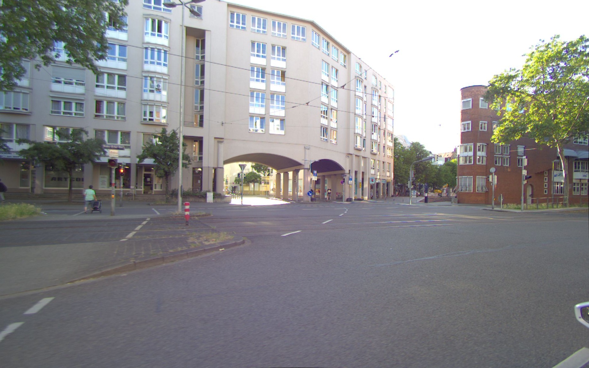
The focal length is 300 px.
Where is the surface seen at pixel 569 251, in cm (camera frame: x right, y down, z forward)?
(652, 151, 723)

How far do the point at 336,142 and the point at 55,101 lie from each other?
30.8m

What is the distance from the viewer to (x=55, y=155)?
22.4 metres

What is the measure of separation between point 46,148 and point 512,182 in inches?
2349

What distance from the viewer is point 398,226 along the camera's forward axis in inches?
436

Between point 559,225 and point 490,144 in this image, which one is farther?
point 490,144

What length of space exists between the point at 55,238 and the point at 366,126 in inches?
1778

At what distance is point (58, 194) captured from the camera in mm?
26678

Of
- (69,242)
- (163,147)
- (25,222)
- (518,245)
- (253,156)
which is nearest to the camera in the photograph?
(69,242)

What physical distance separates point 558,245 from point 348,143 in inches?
1408

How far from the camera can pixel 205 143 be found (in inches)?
1243

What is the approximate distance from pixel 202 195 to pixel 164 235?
23.4m

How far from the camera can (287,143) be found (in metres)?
35.0

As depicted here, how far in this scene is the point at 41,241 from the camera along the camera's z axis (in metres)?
6.98

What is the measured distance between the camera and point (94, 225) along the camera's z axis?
9.78m

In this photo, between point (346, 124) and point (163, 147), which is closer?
point (163, 147)

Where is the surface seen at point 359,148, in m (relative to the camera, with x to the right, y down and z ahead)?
(9.57, -5.57, 46.05)

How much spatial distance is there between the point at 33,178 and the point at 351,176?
117ft

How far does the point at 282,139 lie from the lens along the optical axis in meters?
34.7

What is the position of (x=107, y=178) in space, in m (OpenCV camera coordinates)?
(-19.56, -0.83, 31.16)

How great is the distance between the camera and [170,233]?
8586 mm

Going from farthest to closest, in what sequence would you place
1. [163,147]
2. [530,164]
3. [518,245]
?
[530,164]
[163,147]
[518,245]

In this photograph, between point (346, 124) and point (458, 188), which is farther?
point (458, 188)
